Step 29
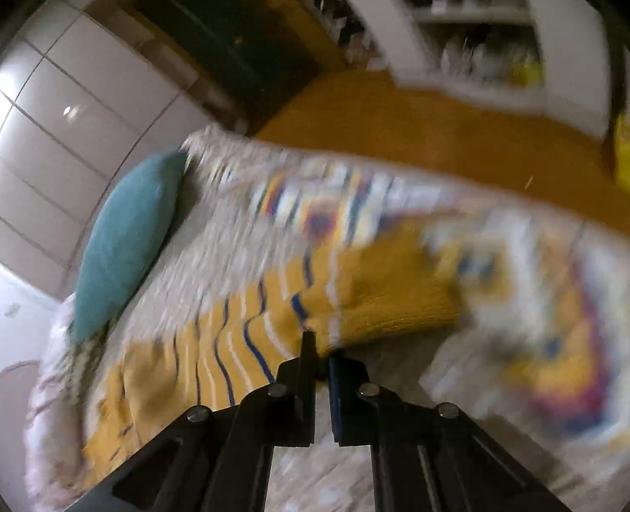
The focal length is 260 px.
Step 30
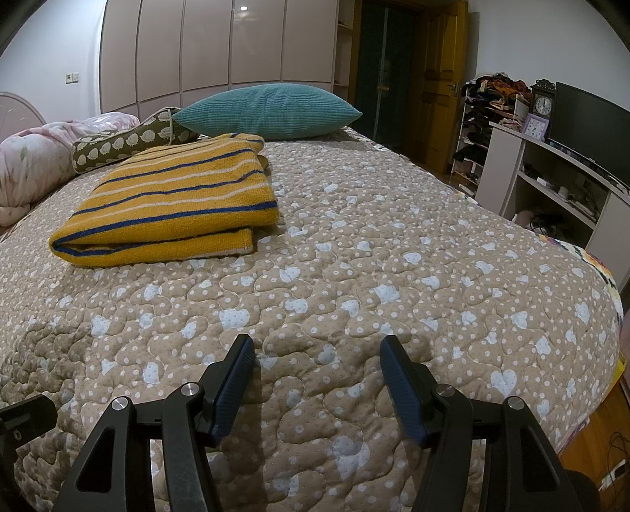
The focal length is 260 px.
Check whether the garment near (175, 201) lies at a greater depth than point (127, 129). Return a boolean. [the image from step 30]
false
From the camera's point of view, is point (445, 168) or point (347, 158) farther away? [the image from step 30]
point (445, 168)
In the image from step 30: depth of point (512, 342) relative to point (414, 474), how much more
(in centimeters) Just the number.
5
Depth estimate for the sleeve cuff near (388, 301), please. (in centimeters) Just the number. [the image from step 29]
12
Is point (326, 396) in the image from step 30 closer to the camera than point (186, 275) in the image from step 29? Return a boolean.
true
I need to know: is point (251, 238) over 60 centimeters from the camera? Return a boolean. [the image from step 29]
false
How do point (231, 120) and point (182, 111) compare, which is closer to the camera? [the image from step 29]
point (182, 111)
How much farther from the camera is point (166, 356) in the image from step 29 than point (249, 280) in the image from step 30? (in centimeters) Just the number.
8
